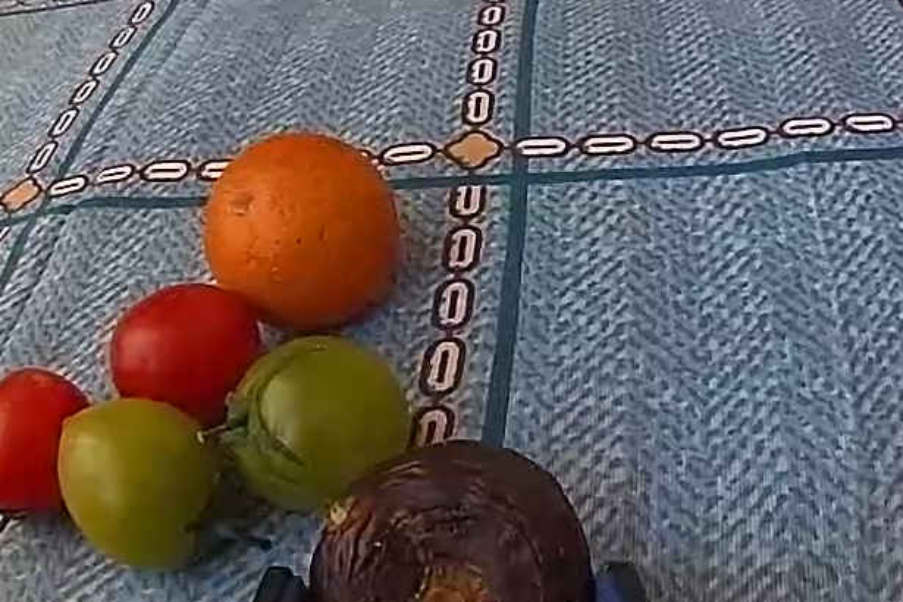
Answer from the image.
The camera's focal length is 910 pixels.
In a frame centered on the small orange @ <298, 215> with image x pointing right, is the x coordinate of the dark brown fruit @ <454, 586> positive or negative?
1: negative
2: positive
2
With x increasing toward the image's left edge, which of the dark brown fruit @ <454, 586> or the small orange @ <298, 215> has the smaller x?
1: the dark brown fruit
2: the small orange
1
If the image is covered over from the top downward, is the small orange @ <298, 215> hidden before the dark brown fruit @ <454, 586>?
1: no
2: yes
2
